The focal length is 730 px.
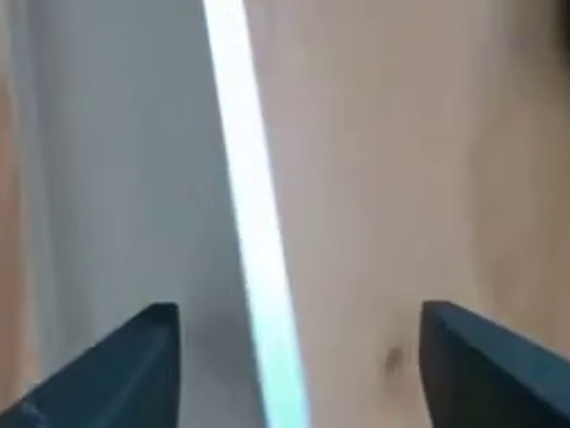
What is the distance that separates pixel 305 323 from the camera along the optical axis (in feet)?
0.52

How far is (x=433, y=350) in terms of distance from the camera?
0.10m

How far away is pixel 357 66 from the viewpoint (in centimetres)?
17.8

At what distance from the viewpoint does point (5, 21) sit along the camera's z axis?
0.568 ft

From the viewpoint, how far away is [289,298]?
0.16 meters

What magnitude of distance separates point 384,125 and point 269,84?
0.095 ft

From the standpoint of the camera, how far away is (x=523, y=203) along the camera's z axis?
171 mm

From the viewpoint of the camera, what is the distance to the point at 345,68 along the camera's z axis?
0.18m

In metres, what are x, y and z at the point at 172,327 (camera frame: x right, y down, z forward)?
(-0.015, 0.015, 0.094)

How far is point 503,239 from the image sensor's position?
6.64 inches

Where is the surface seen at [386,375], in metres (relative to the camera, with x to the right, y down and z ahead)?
(0.021, 0.035, 0.158)

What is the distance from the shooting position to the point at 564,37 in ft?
0.60

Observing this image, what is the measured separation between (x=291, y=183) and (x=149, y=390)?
0.307 feet

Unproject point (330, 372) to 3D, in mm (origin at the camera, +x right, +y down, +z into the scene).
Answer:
(9, 34, 157)

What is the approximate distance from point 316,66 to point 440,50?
31 millimetres

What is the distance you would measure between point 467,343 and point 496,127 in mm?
97
